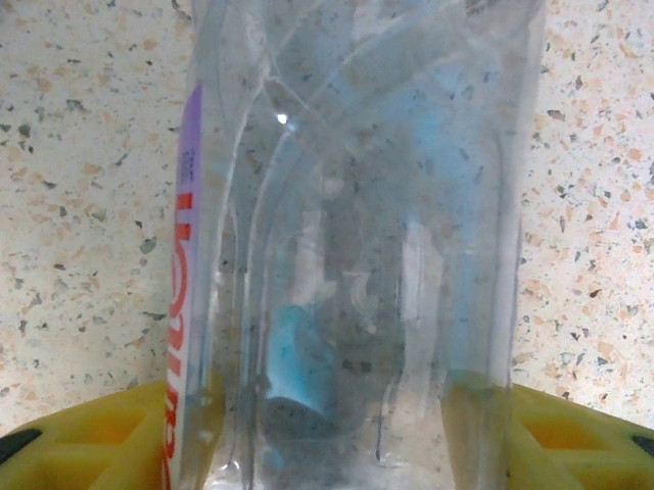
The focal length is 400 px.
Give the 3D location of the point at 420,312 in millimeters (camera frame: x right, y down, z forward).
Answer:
(24, 17, 100)

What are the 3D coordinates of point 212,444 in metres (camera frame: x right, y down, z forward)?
(-0.025, 0.044, 0.087)

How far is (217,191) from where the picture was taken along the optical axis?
0.094 meters

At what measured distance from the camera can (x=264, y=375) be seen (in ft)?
0.314

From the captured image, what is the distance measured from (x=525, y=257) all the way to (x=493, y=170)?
2.4cm

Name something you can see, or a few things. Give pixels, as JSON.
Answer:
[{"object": "clear plastic bottle", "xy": [358, 204]}]

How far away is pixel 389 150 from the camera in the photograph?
98 mm

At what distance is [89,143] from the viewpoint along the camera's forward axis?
9.0 centimetres

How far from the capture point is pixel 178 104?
0.303 feet

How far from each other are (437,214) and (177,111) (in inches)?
2.66

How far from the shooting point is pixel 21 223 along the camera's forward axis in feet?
0.292

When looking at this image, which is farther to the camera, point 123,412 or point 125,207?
point 125,207

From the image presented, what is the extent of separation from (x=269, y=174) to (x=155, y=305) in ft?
0.134

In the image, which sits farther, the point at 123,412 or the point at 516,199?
the point at 516,199

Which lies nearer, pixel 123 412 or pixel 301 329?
pixel 123 412

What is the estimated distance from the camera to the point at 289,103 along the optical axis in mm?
95

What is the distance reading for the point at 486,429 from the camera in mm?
69

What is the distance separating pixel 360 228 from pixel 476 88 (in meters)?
0.047
